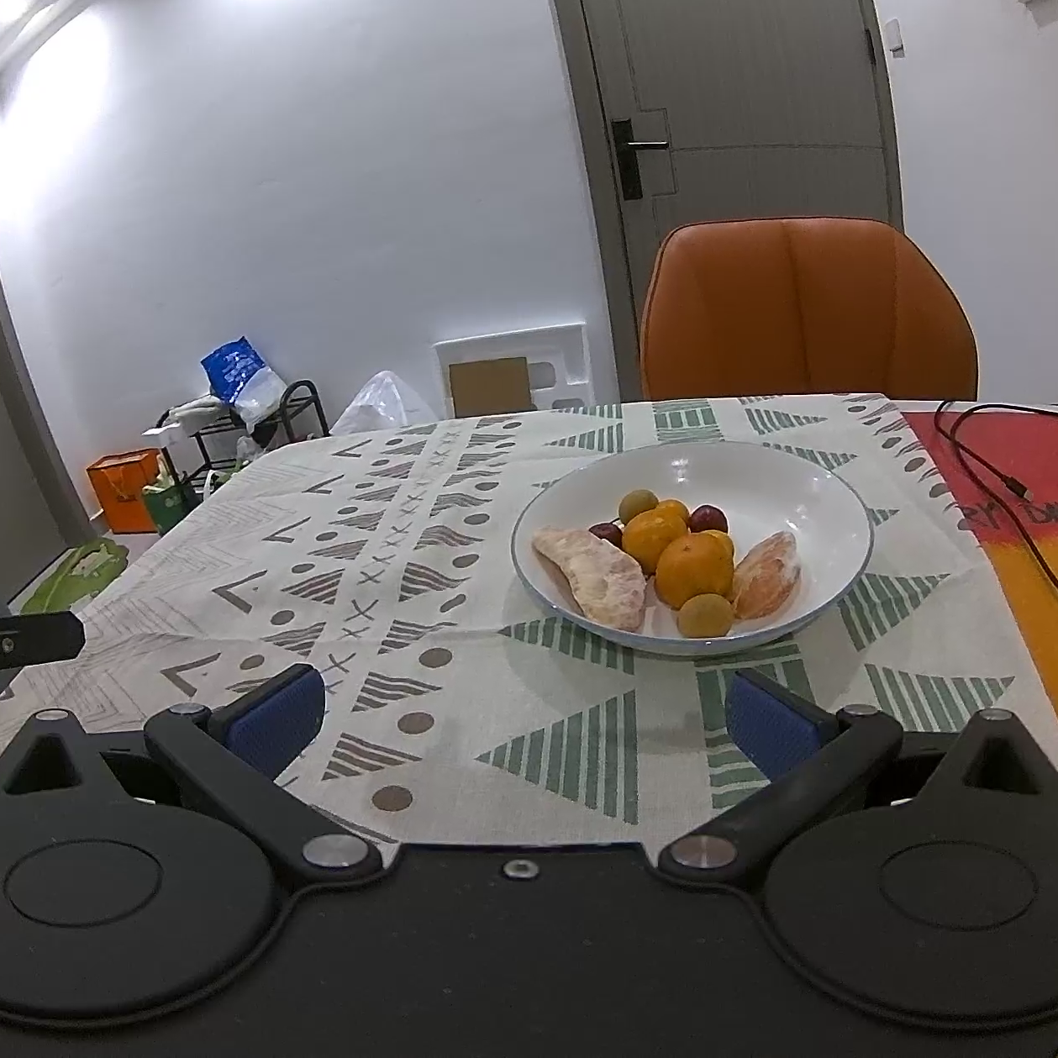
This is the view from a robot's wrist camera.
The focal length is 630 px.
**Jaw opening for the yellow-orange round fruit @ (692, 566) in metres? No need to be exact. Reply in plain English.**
Close to 0.04 metres.

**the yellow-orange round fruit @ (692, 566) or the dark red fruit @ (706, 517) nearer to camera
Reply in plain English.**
The yellow-orange round fruit sits closer.

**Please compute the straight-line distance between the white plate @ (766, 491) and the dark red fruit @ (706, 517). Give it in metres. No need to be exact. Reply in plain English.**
Best guess: 0.06 metres.

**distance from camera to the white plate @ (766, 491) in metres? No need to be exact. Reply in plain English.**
Around 0.39 metres.

